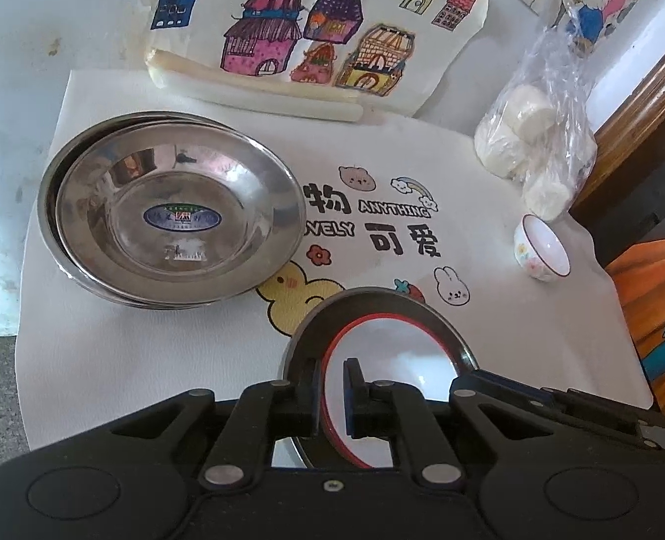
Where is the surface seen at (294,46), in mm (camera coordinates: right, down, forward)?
(-41, -238, 343)

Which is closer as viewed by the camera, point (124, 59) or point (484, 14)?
point (124, 59)

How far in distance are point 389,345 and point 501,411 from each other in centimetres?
10.3

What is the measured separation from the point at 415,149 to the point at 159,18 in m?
0.33

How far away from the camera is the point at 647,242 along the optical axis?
620 millimetres

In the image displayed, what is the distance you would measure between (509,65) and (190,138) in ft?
1.47

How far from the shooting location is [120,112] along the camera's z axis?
25.9 cm

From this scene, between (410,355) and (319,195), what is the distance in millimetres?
170

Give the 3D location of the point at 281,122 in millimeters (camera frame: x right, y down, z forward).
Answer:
(-50, -145, 344)

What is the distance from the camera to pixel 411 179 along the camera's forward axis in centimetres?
38.9

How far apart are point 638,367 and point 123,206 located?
0.68 m

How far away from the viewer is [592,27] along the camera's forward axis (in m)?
0.38

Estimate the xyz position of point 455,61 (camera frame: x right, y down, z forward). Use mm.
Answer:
(162, -276, 415)

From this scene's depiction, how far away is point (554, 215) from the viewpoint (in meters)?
0.48

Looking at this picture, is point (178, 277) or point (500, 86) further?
point (500, 86)

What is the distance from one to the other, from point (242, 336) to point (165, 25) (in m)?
0.30

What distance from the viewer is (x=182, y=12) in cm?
26.6

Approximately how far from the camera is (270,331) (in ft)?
0.72

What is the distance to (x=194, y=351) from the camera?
192 mm

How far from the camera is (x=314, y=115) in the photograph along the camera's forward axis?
36.6 centimetres

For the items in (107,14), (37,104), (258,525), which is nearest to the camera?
(258,525)

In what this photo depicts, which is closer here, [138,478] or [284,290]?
[138,478]

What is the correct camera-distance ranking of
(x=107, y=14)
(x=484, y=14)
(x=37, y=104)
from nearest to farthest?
(x=107, y=14) < (x=37, y=104) < (x=484, y=14)
